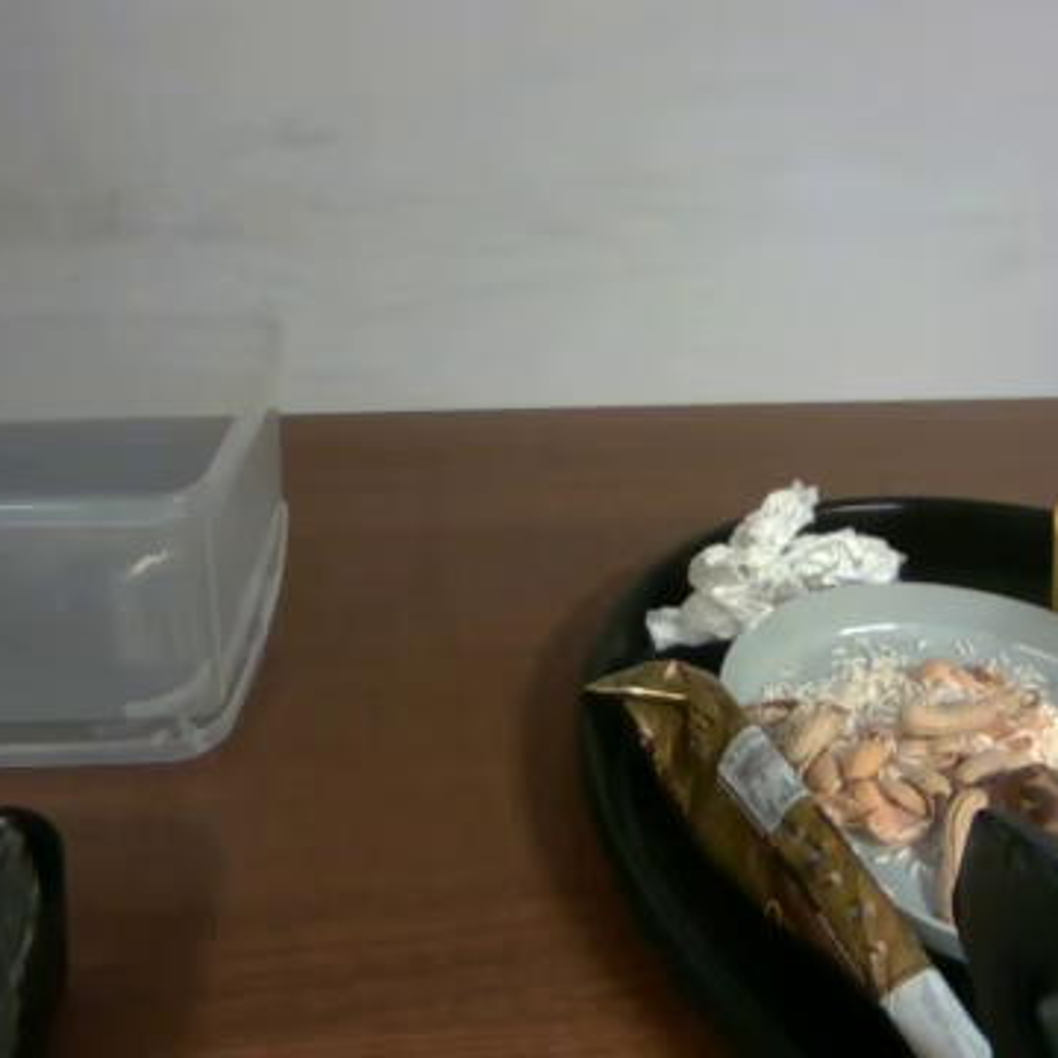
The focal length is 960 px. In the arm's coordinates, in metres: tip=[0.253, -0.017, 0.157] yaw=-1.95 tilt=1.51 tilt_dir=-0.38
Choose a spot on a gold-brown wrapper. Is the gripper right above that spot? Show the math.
Gold-brown wrapper: at (792, 865)
Spot straight below the gripper: below the picture
Offset right in the picture: about 0.087 m
Offset up in the picture: about 0.126 m
Picture right, in the arm's axes = (cos(yaw), sin(yaw)) = (cos(-1.95), sin(-1.95)) = (-0.370, -0.929)
Picture up, in the arm's axes = (-sin(yaw), cos(yaw)) = (0.929, -0.370)
Move = offset right * picture right + offset up * picture up = 0.087 * (-0.370, -0.929) + 0.126 * (0.929, -0.370) = (0.085, -0.127) m
New position = tip + move = (0.253, -0.017) + (0.085, -0.127) = (0.338, -0.144) m
Length of the move = sqrt(0.085^2 + (-0.127)^2) = 0.153 m
Lined up (within 0.02 m)? 0.153 >= 0.02, so no
